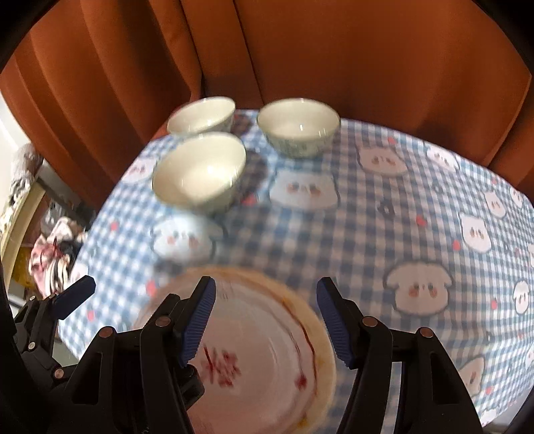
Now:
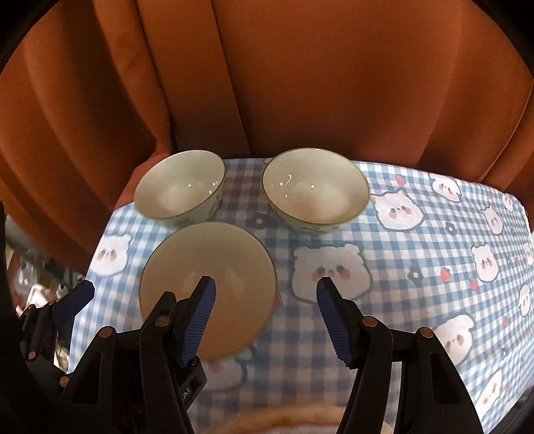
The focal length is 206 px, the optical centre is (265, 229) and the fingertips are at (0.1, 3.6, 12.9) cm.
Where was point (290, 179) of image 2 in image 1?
[281, 119]
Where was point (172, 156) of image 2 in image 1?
[200, 100]
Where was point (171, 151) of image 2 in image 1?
[200, 98]
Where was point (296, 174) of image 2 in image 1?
[287, 116]
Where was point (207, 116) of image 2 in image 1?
[229, 75]
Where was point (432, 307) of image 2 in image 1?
[400, 242]
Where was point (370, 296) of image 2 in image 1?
[335, 212]
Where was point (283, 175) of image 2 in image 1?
[275, 116]
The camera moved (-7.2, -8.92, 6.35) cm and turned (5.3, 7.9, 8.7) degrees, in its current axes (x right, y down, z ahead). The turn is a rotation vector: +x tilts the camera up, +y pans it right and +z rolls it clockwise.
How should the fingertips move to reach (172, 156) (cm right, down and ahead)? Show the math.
Same point in image 1: (200, 100)
Lens distortion: too large to triangulate
Depth ≈ 26.8 cm
Right of the camera ≈ -13.7 cm
Down from the camera ≈ -10.7 cm
From the fingertips = (right, down, depth) - fingertips = (-13.7, -10.7, 26.8) - (0.1, 3.6, 12.9) = (-13.8, -14.3, 13.9) cm
Is that point where the fingertips would close? no
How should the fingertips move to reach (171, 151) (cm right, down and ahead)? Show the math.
Same point in image 1: (200, 98)
Lens distortion: too large to triangulate
Depth ≈ 28.7 cm
Right of the camera ≈ -14.9 cm
Down from the camera ≈ -12.3 cm
From the fingertips = (right, down, depth) - fingertips = (-14.9, -12.3, 28.7) - (0.1, 3.6, 12.9) = (-15.0, -15.9, 15.8) cm
Is that point where the fingertips would close? no
